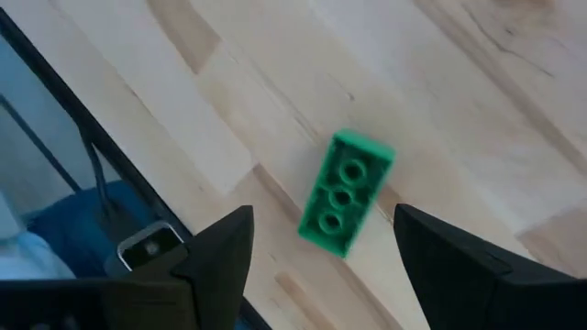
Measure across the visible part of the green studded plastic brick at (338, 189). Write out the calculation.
Actual size ≈ 3.0 cm
Opposite edges: (316, 179), (371, 204)
Apparent size = sqrt((371 - 316)^2 + (204 - 179)^2) = 60 px
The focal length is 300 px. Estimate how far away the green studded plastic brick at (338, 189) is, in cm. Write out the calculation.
Depth = focal length * actual size / apparent size = 300 * 3.0 / 60 = 15.0 cm
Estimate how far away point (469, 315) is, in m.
0.066
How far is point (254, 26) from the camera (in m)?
0.169
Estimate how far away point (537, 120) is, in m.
0.132
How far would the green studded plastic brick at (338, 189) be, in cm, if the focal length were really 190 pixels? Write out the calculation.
Depth = focal length * actual size / apparent size = 190 * 3.0 / 60 = 9.5 cm
